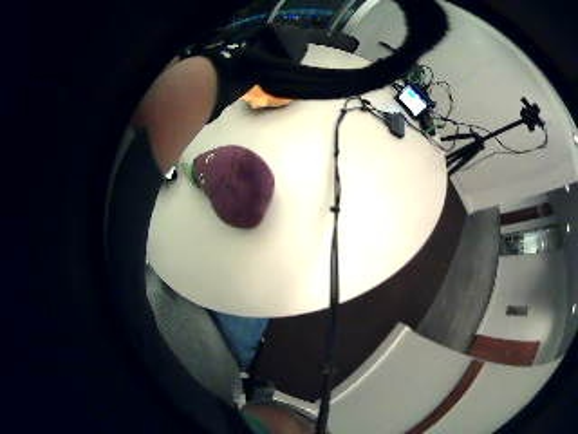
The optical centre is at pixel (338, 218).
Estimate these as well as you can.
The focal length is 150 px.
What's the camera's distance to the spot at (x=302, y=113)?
258 mm
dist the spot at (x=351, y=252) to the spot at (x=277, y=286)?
128 mm
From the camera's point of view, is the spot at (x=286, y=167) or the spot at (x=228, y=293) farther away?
the spot at (x=286, y=167)
